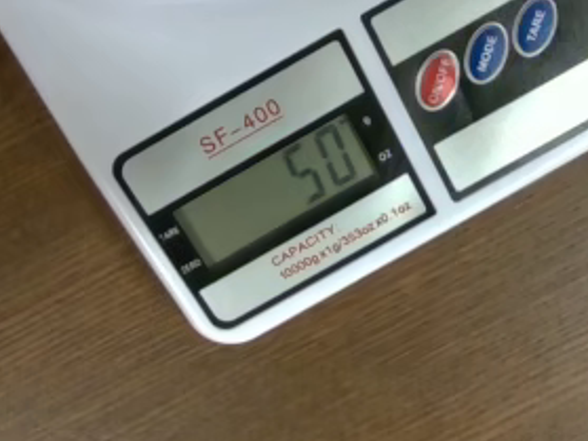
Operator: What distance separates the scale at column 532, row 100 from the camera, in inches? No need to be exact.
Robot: 7
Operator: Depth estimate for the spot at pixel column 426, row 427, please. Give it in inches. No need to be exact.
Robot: 8
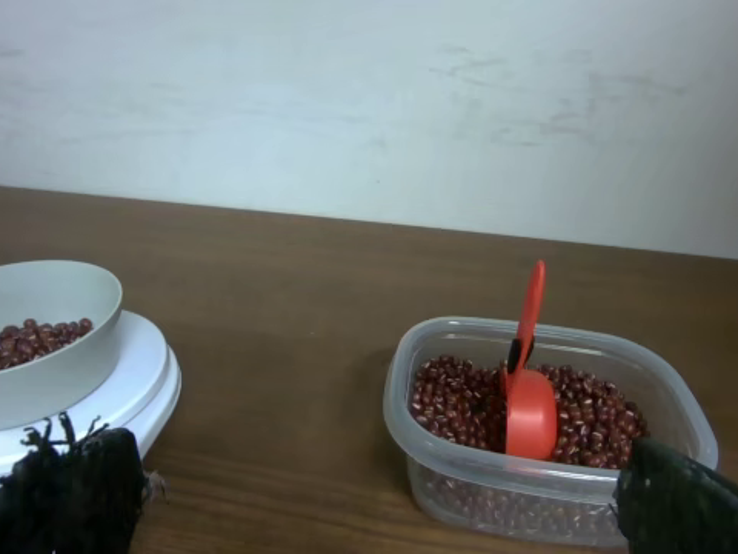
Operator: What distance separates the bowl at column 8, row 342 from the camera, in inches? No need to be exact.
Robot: 12
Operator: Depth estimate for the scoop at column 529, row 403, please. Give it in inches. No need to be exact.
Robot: 10
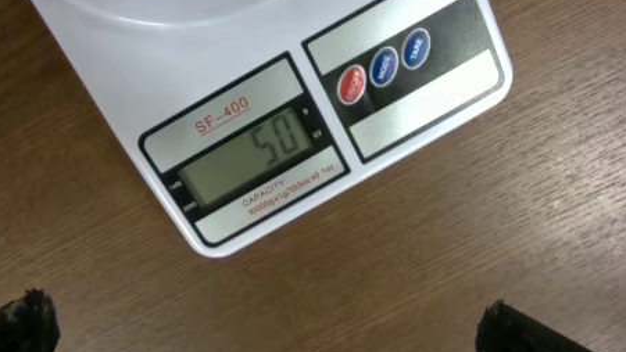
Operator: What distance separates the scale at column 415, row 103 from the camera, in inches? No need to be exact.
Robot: 7
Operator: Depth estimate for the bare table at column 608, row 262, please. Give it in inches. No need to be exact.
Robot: 9
